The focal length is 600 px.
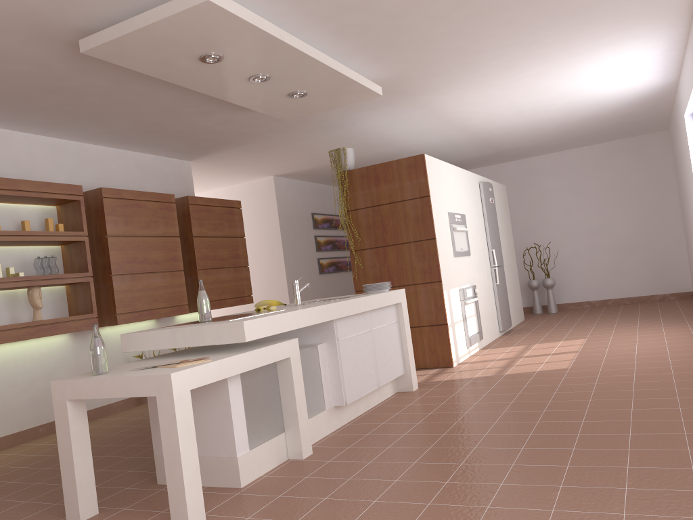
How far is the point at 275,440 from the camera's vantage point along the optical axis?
3.20 metres

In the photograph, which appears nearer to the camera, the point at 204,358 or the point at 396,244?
the point at 204,358

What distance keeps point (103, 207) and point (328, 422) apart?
287 centimetres

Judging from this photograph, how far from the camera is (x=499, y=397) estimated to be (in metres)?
4.08

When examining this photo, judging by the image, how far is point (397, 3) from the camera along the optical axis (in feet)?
11.6

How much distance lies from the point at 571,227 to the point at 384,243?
4881 millimetres

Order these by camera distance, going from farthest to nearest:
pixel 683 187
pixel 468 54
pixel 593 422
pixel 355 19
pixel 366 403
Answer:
pixel 683 187
pixel 468 54
pixel 366 403
pixel 355 19
pixel 593 422

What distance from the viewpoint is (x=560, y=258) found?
9.56m

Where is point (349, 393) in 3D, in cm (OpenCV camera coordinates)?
(2, 84, 381)

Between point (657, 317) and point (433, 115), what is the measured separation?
368cm

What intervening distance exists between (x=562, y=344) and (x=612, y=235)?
389cm

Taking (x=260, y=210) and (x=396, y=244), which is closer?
(x=396, y=244)

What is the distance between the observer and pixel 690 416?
10.2 ft

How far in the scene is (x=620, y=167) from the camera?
9.13 m

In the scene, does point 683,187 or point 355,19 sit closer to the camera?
point 355,19

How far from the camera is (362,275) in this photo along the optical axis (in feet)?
19.4

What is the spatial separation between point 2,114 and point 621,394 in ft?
15.7

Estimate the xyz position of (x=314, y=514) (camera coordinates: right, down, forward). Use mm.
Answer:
(-131, 1037, 2442)

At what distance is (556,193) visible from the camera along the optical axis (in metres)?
9.56

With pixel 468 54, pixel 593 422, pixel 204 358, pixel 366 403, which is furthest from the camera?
pixel 468 54

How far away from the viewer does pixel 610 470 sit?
2.50m

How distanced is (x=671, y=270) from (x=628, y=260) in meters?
0.60

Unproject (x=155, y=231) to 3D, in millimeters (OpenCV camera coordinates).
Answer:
(-1810, -273, 5701)
